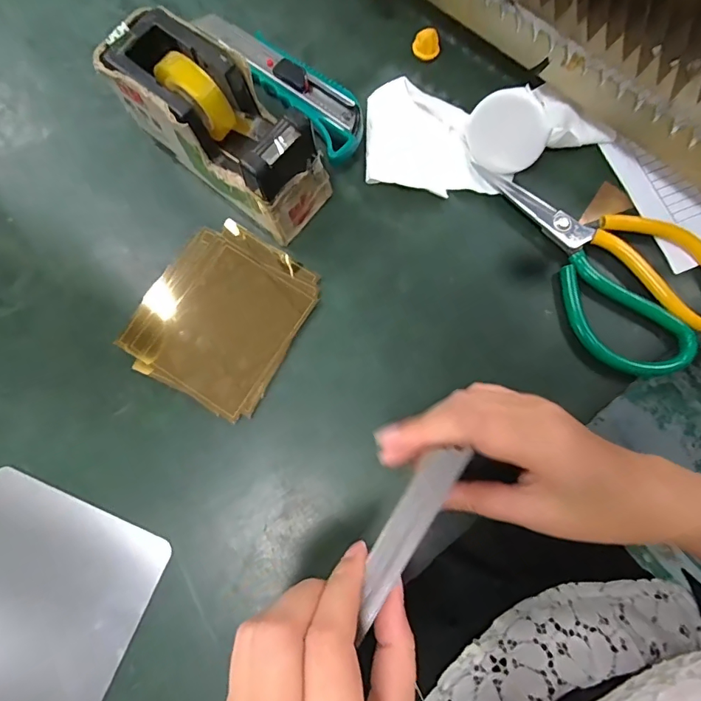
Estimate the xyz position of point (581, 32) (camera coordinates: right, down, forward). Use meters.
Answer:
(0.158, -0.217, 0.305)

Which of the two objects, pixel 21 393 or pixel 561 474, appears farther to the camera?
pixel 21 393

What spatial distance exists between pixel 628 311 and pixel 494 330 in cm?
9.0

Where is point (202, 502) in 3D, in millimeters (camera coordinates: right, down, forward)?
(-94, 96, 284)

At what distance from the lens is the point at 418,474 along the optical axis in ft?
0.69

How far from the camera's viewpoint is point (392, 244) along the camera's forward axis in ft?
1.03

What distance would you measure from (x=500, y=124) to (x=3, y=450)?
0.39 m

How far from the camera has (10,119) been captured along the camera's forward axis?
0.33 m

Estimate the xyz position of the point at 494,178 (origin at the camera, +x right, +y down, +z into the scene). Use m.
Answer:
(0.103, -0.123, 0.321)

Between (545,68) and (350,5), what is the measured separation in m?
0.17

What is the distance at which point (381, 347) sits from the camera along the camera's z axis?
0.984 ft

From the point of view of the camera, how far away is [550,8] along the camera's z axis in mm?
305

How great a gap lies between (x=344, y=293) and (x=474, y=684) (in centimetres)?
30.2

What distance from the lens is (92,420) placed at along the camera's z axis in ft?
0.96

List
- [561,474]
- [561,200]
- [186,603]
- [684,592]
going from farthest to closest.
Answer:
[684,592], [561,200], [186,603], [561,474]

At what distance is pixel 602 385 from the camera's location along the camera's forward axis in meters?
0.29

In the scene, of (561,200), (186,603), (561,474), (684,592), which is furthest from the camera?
(684,592)

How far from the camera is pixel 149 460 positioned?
0.29 m

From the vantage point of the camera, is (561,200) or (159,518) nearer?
(159,518)

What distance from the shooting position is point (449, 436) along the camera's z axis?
0.22 m

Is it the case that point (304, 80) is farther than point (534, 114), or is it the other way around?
point (304, 80)

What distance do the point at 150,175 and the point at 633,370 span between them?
1.194 feet

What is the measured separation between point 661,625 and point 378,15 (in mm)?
536
